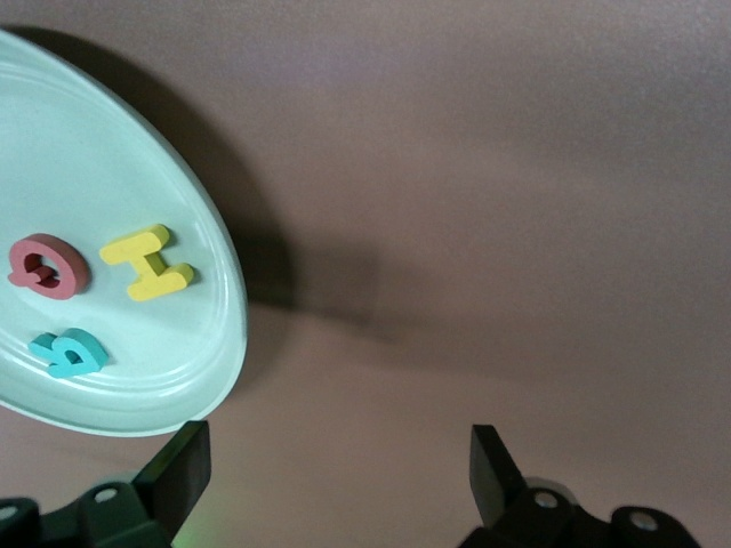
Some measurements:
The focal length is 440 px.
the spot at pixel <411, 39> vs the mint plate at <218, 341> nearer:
the spot at pixel <411, 39>
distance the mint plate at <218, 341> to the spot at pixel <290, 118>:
0.113 m
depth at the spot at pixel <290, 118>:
0.165 m
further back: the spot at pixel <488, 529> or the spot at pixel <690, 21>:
the spot at pixel <690, 21>
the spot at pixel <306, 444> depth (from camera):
0.265 m
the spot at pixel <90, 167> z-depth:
0.182 m
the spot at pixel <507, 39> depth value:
0.143 m
